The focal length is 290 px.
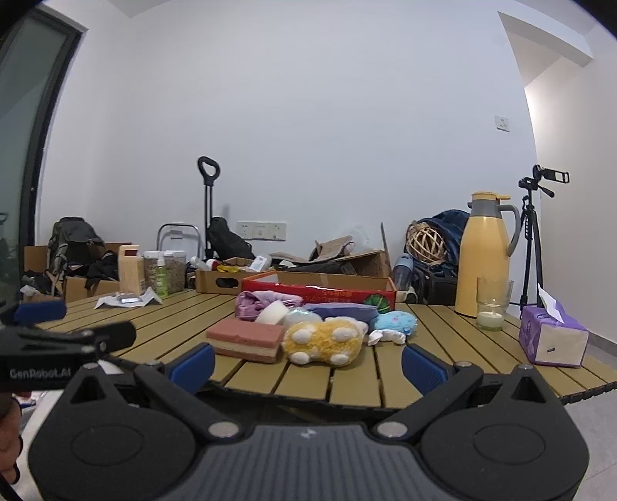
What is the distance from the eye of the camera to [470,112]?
1.15 metres

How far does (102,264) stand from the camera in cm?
100.5

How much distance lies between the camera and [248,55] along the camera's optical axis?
4.164ft

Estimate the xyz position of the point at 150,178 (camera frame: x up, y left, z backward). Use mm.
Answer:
(593, 948, -1433)

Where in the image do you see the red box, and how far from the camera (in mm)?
(320, 292), 570 mm

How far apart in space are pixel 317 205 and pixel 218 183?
53.9cm

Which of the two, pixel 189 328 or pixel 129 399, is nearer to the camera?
pixel 129 399

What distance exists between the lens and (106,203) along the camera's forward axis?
1488mm

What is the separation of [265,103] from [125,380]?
1.57 meters

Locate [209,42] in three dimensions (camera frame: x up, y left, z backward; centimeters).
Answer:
(150.6, 64.4, -127.9)

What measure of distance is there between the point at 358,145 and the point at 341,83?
1.254ft

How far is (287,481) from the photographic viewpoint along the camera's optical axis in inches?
1.62

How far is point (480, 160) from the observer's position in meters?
1.18

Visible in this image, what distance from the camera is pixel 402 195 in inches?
49.96

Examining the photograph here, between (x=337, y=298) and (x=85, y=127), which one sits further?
(x=85, y=127)

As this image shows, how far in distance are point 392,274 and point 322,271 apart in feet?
0.84

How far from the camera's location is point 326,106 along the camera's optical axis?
1.26m

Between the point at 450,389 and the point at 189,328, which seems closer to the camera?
the point at 450,389
